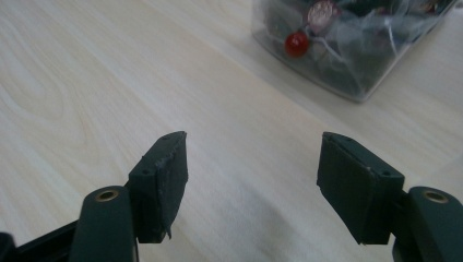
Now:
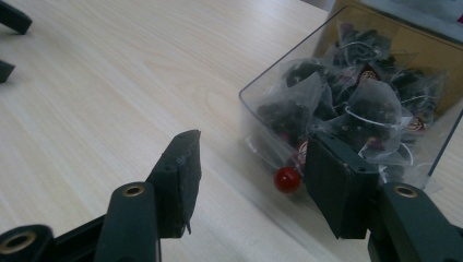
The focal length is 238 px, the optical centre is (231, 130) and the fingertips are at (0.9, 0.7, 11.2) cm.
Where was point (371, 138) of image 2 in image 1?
[380, 7]
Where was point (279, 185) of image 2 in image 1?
[288, 48]
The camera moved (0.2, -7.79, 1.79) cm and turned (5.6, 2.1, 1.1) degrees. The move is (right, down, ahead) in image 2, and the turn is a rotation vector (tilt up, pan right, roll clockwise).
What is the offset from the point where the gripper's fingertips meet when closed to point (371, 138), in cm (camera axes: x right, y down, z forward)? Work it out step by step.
In image 1: (380, 7)
Lens distortion: small
With the camera's turn undone = (380, 7) rotated by (-5.6, -2.1, -1.1) degrees = (360, 35)
Shift in y = 35 − 138 = -103 px
Pixels from centre = 35 − 130 = -95 px
Depth = (focal length × move down − pixels from centre × move ahead) / shift = (238 × (-7.79) − (-95) × 1.79) / (-103) = (-1854.02 − (-170.05)) / (-103) = -1683.97 / (-103) = 16.3 cm
Right of the camera = (x − centre x) × depth / focal length = (371 − 231) × 16.3 / 238 = 9.6 cm
Down from the camera = (y − centre y) × depth / focal length = (138 − 130) × 16.3 / 238 = 0.5 cm
Offset = (right, down, depth) − fingertips = (9.6, 0.5, 16.3) − (0.9, 0.7, 11.2) = (8.7, -0.2, 5.1) cm
Would the fingertips close on that exact spot? no
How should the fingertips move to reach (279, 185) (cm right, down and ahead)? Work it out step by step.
In image 1: (288, 48)
Lens distortion: small
With the camera's turn undone = (288, 48) rotated by (-5.6, -2.1, -1.1) degrees = (276, 73)
Shift in y = 73 − 185 = -112 px
Pixels from centre = 73 − 130 = -57 px
Depth = (focal length × move down − pixels from centre × move ahead) / shift = (238 × (-7.79) − (-57) × 1.79) / (-112) = (-1854.02 − (-102.03)) / (-112) = -1751.99 / (-112) = 15.6 cm
Right of the camera = (x − centre x) × depth / focal length = (279 − 231) × 15.6 / 238 = 3.1 cm
Down from the camera = (y − centre y) × depth / focal length = (185 − 130) × 15.6 / 238 = 3.6 cm
Offset = (right, down, depth) − fingertips = (3.1, 3.6, 15.6) − (0.9, 0.7, 11.2) = (2.2, 2.9, 4.4) cm
Would the fingertips close on that exact spot? no
